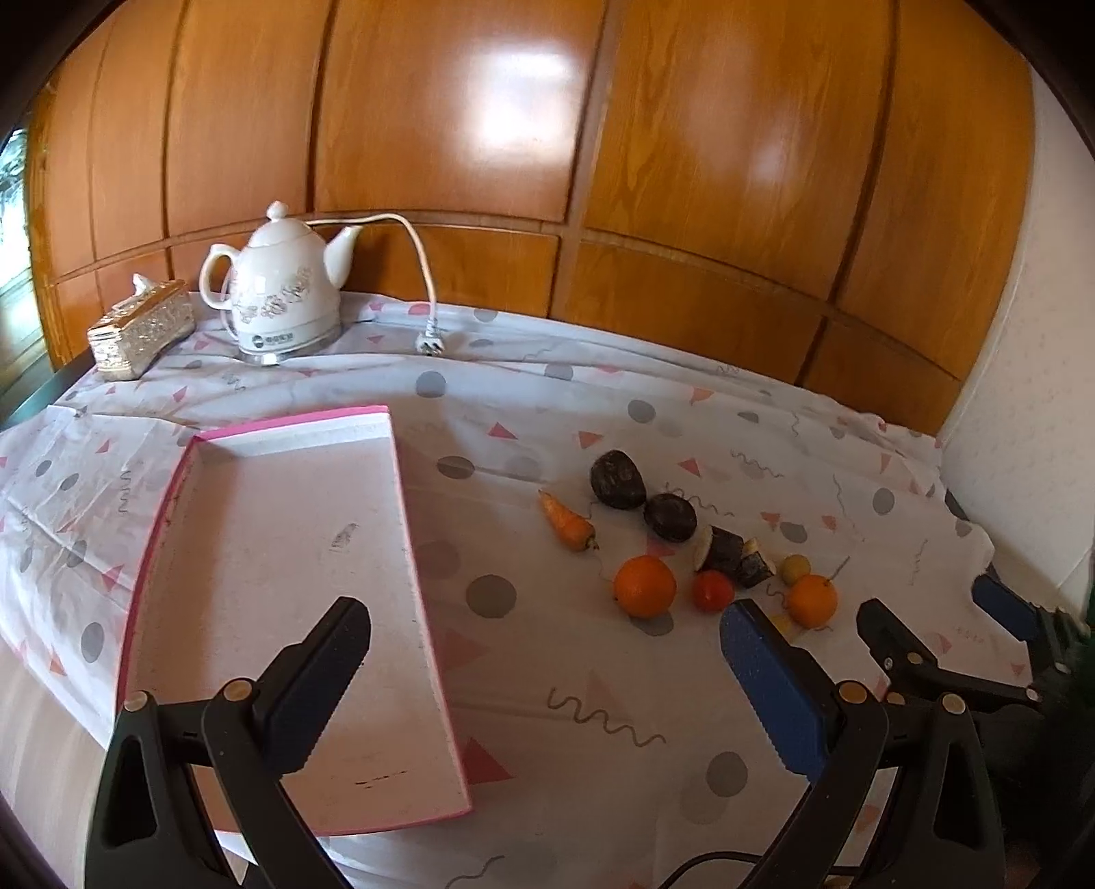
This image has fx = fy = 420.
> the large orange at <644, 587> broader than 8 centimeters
No.
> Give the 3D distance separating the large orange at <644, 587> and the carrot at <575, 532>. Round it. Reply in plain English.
As the crow flies, the large orange at <644, 587> to the carrot at <575, 532> is 6 centimeters.
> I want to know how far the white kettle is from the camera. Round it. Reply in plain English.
Looking through the camera, the white kettle is about 38 centimeters away.
